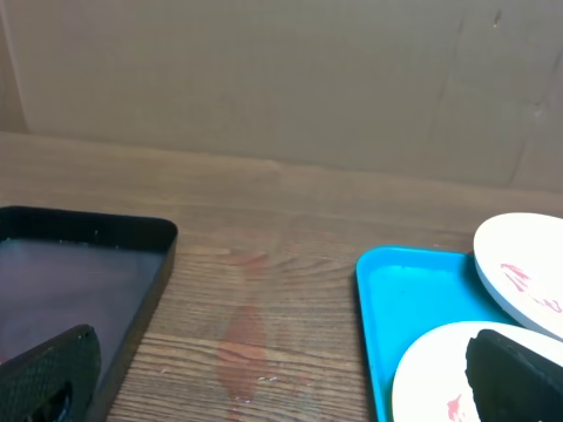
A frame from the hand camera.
Measured sideways from the fingers, the position of the black tray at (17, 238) is 0.268 metres to the left.
The black tray lies ahead of the gripper tips, along the gripper axis, by 0.257 metres.
